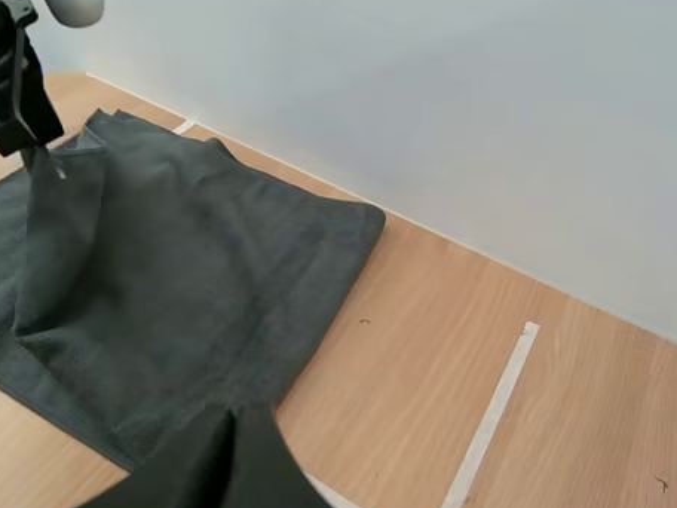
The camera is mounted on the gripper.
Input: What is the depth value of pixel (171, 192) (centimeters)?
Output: I'd say 58.9 cm.
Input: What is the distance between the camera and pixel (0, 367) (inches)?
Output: Close to 16.4 in.
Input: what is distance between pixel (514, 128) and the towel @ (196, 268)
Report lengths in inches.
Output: roughly 11.9 in
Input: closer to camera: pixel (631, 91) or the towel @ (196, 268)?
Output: Pixel (631, 91).
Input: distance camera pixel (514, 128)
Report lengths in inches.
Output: 19.5 in or so.
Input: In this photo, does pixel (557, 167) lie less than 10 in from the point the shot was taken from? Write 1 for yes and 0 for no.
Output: 0
